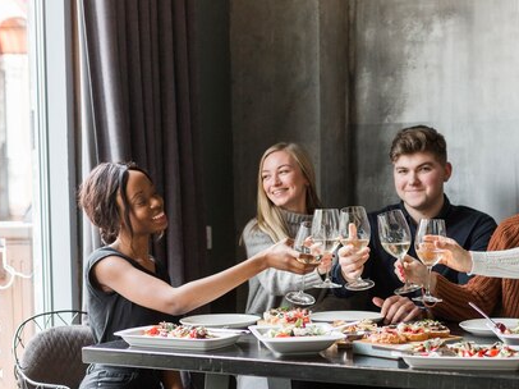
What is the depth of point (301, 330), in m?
2.34
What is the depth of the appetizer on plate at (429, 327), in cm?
244.7
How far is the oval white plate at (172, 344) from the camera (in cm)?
234.6
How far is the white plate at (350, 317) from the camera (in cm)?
277.1
